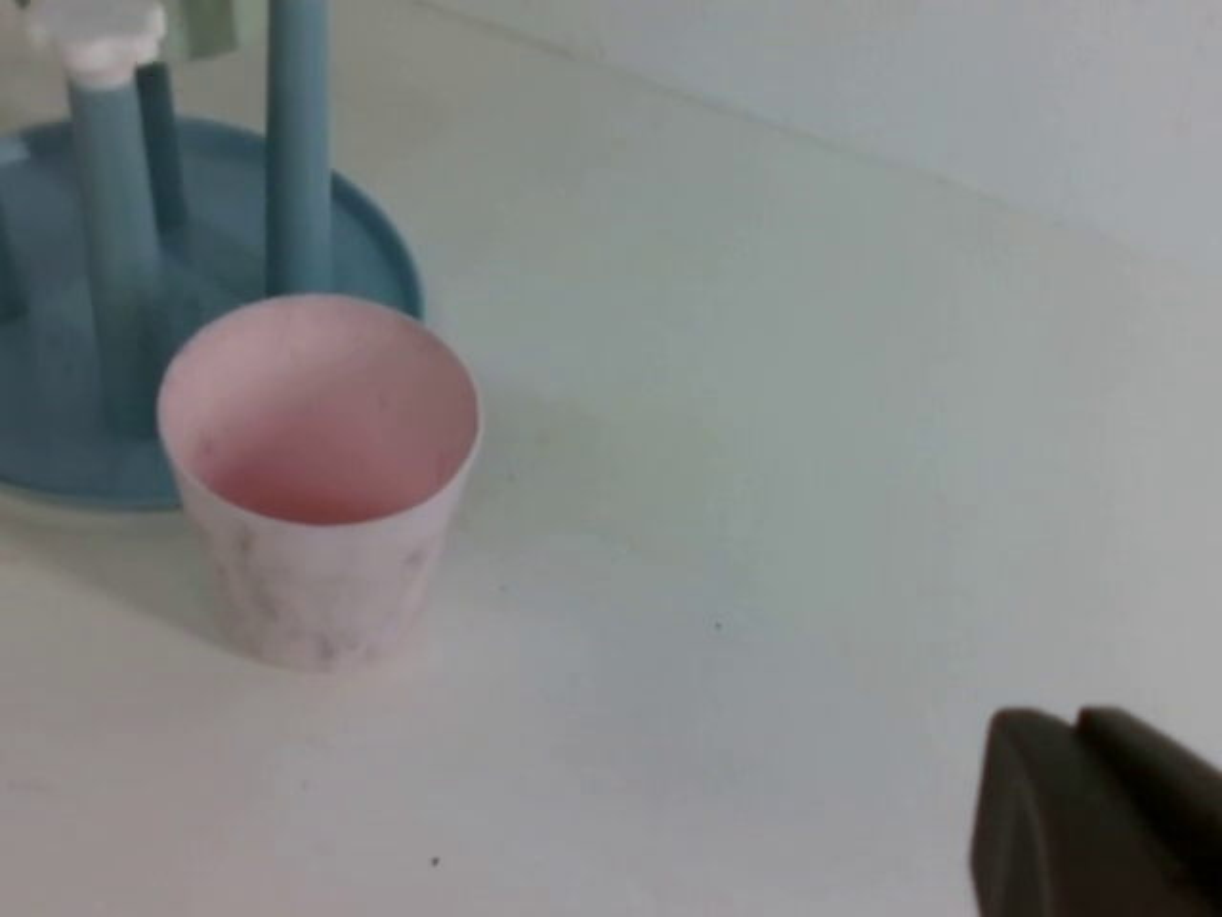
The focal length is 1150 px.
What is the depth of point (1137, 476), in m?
0.47
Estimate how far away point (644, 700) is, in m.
0.36
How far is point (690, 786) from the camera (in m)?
0.34
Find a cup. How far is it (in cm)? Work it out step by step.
Pixel: (319, 421)
Edge pixels: (283, 299), (393, 647)
Size in the image = √((393 − 283)² + (647 − 299)²) = 365 px
Actual size ≈ 10.4 cm
Distance from the camera = focal length × actual size ÷ size in the image = 1150 × 10.4 ÷ 365 = 32.8 cm
